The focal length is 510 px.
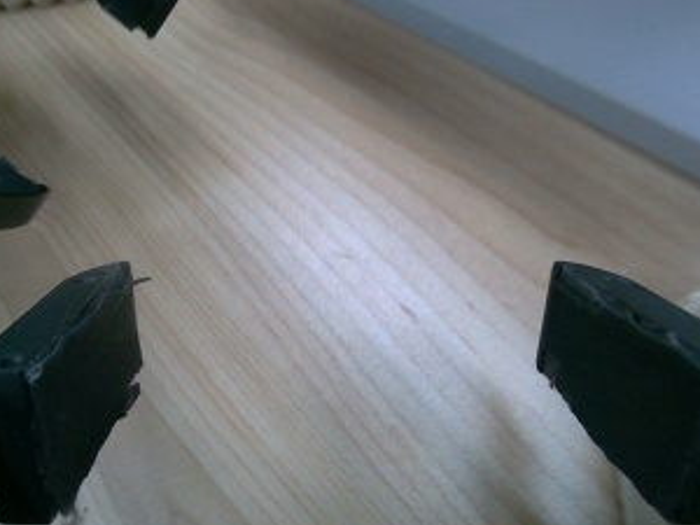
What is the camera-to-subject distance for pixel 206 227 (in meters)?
0.16

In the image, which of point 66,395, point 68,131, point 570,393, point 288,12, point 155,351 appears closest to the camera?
point 66,395

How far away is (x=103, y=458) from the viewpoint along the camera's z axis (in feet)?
0.43

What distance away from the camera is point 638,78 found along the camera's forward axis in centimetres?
16.3

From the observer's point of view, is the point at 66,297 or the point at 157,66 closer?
the point at 66,297

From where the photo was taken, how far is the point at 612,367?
80 millimetres

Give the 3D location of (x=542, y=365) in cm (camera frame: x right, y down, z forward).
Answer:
(3.5, 1.9, 9.9)

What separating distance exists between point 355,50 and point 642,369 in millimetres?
160

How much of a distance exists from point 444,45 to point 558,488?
0.489 ft

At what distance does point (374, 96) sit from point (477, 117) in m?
0.04

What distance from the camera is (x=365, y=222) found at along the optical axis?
0.16 meters

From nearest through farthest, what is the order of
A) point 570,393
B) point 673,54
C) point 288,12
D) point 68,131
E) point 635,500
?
1. point 570,393
2. point 635,500
3. point 673,54
4. point 68,131
5. point 288,12

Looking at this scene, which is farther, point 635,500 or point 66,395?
point 635,500

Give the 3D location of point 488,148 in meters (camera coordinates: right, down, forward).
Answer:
(0.044, -0.037, 0.168)

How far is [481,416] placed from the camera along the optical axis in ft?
0.42

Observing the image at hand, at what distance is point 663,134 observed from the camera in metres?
0.15

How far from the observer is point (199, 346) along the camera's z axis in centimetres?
14.3

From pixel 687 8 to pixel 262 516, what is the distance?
20.2 cm

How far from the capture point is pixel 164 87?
195 millimetres

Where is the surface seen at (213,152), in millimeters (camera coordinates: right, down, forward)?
(-49, -39, 177)

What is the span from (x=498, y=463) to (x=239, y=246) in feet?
0.31

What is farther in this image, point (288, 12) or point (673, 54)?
point (288, 12)

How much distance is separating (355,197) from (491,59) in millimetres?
70
